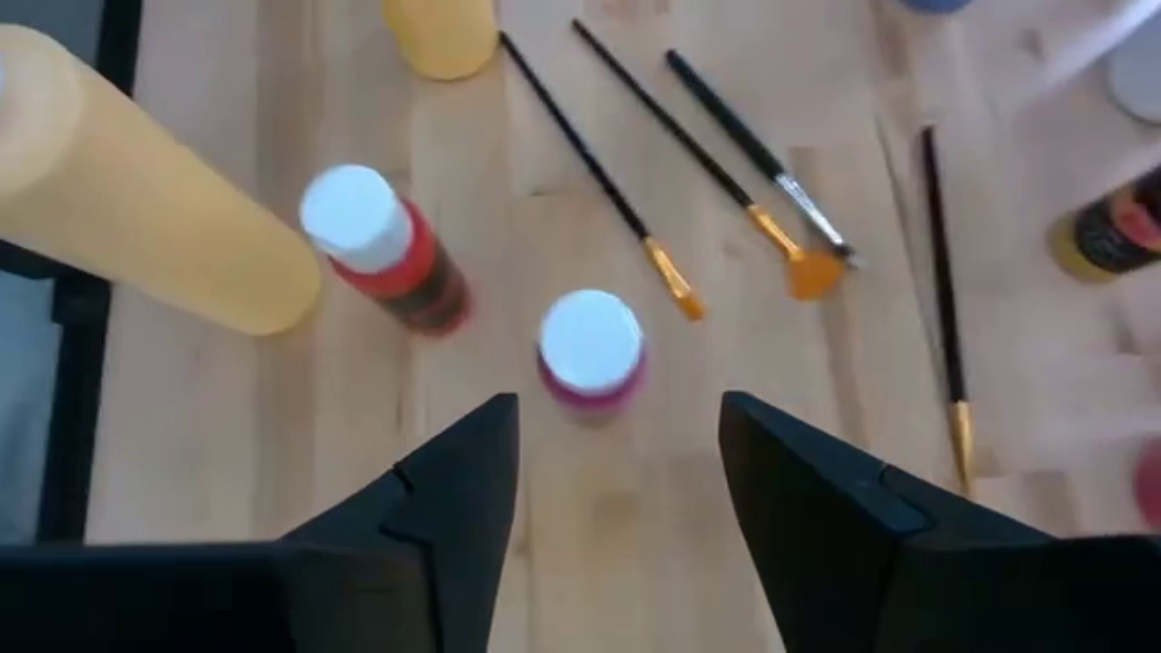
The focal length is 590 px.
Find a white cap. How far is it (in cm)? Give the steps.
Location: (352, 211)
Endpoints: (319, 174), (392, 265)
Span in pixels = √((392 - 319)² + (265 - 174)²) = 117 px
True span ≈ 3.2 cm
Depth = focal length · true span / span in pixels = 590 · 3.2 / 117 = 16.1 cm
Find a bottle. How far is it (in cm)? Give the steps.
Location: (118, 207)
Endpoints: (76, 265), (175, 142)
Span in pixels = √((175 - 76)² + (265 - 142)²) = 158 px
True span ≈ 4.5 cm
Depth = focal length · true span / span in pixels = 590 · 4.5 / 158 = 16.8 cm
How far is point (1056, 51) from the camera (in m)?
0.283
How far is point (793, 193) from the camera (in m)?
0.267
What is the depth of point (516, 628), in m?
0.231
